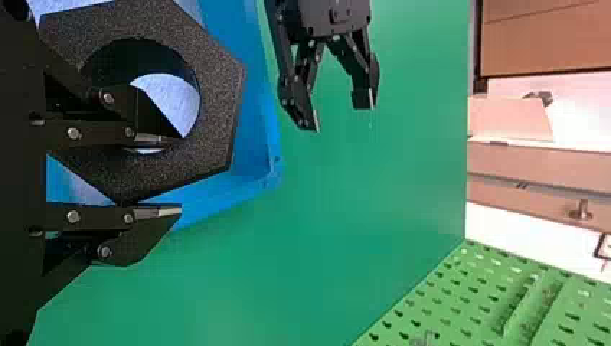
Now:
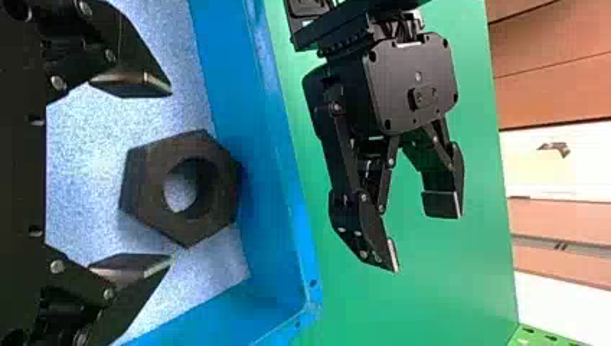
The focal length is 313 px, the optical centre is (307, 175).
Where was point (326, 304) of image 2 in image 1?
[294, 194]
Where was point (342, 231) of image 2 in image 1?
[285, 104]
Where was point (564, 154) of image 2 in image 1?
[546, 104]
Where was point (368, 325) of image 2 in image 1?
[328, 215]
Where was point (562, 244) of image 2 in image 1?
[523, 184]
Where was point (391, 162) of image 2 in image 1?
[317, 58]
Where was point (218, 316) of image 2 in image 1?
[208, 179]
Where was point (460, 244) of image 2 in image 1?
[417, 165]
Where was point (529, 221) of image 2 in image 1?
[501, 164]
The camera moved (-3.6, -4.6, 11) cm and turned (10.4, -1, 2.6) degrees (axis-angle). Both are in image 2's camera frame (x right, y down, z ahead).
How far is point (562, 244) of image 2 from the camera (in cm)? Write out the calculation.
Match in image 1: (523, 184)
Lens distortion: small
With the camera's turn undone = (523, 184) rotated by (-10.4, 1, -2.6) degrees = (537, 232)
Shift in x = 537 - 562 = -25 px
Pixels from centre = 537 - 307 = 230 px
Depth = (focal length * move right - pixels from centre * move ahead) / shift = (313 * (-3.6) - 230 * 11) / (-25) = (-1126.8 - 2530) / (-25) = -3656.8 / (-25) = 146.3 cm
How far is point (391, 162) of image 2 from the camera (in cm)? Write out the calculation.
Match in image 1: (317, 58)
Lens distortion: small
With the camera's turn undone = (317, 58) rotated by (-10.4, 1, -2.6) degrees = (318, 119)
Shift in x = 318 - 391 = -73 px
Pixels from centre = 318 - 307 = 11 px
Depth = (focal length * move right - pixels from centre * move ahead) / shift = (313 * (-3.6) - 11 * 11) / (-73) = (-1126.8 - 121) / (-73) = -1247.8 / (-73) = 17.1 cm
